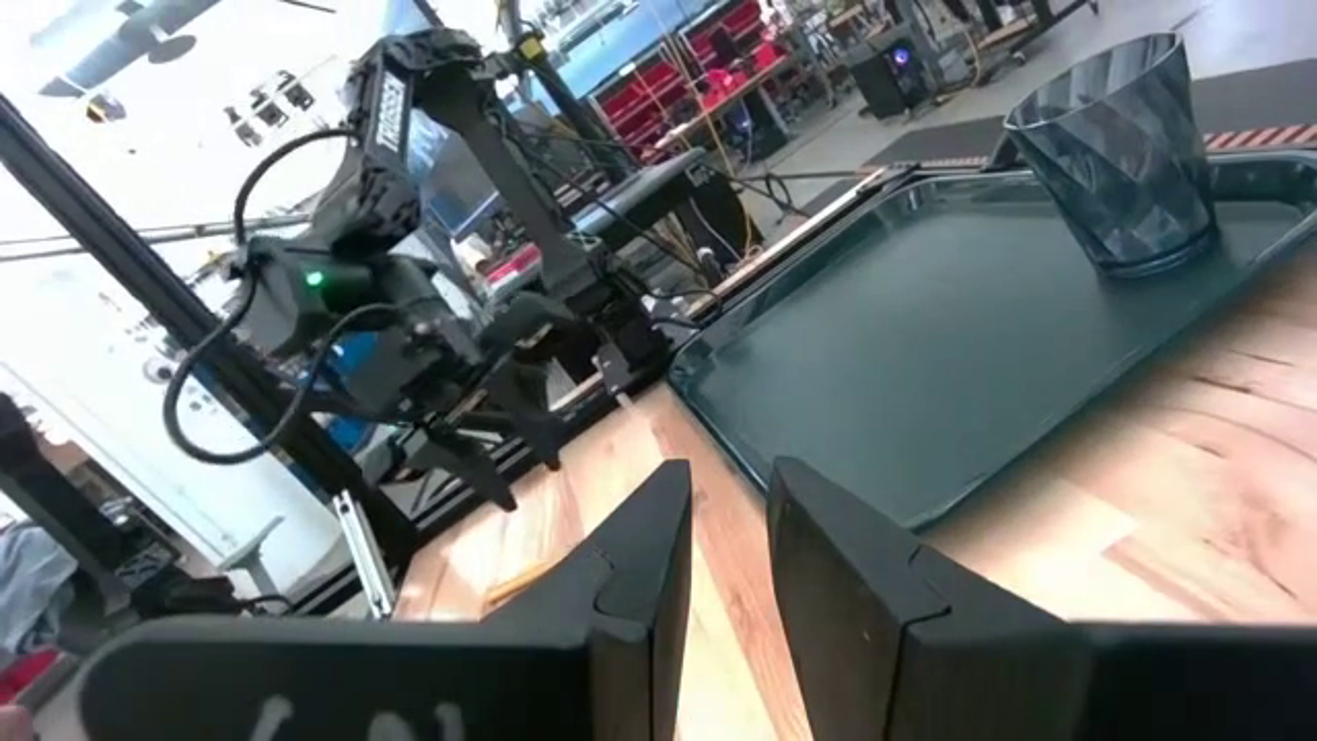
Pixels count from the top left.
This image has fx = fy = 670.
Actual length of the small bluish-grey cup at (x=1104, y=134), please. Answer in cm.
around 13.9 centimeters
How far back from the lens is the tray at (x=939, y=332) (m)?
It's about 0.490 meters away.
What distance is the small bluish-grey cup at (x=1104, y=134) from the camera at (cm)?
Depth: 36.5 centimeters.
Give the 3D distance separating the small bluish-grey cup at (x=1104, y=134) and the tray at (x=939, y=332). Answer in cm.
The distance is about 16.6 centimeters.
